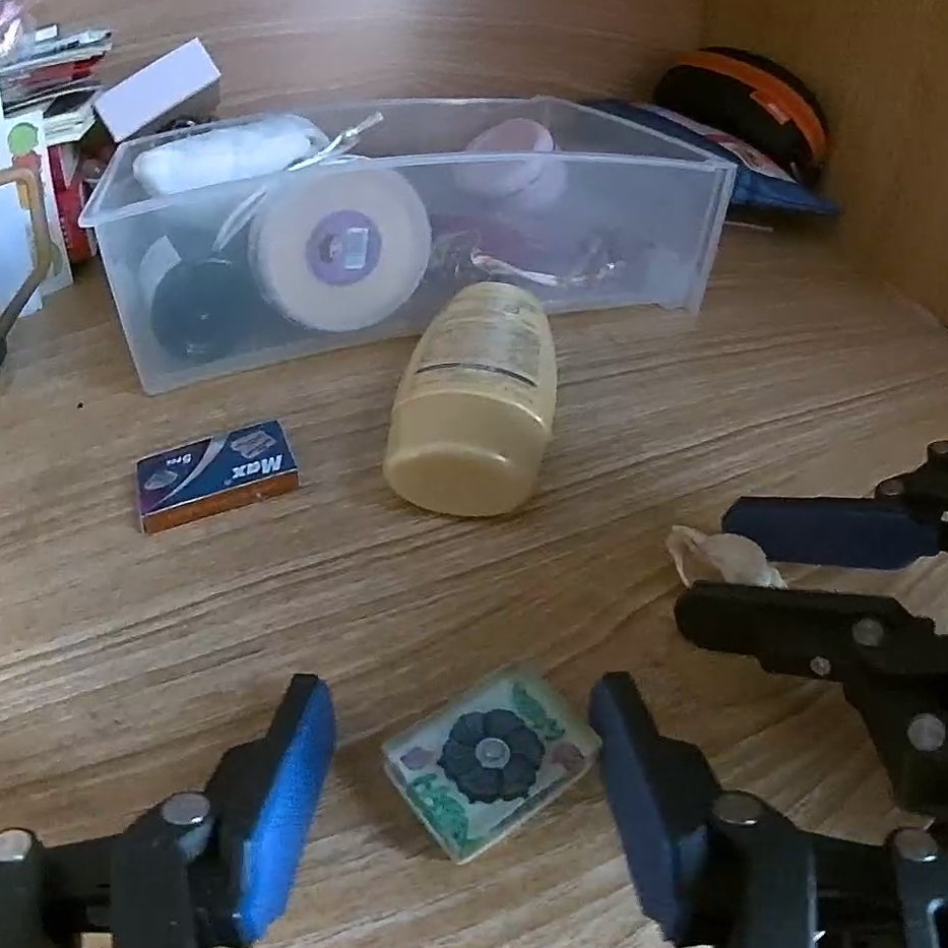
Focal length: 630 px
Question: From this photo, how wide is the cream bottle, in centimetres?
Answer: 4.6

Question: hey which is further back, the small flower-patterned tile or the blue staple box
Answer: blue staple box

